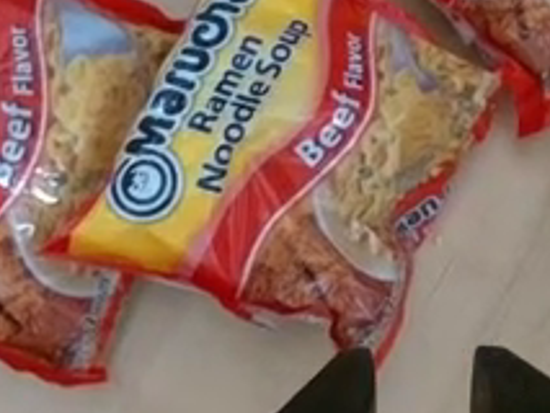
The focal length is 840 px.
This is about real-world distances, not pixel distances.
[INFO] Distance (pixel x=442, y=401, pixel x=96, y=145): 148 millimetres
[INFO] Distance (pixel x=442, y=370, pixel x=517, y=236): 58 millimetres
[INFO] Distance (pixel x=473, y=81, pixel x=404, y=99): 32 millimetres
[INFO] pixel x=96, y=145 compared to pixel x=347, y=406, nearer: Pixel x=347, y=406
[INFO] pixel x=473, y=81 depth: 285 millimetres
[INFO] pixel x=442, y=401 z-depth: 292 millimetres
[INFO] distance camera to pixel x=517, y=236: 306 millimetres
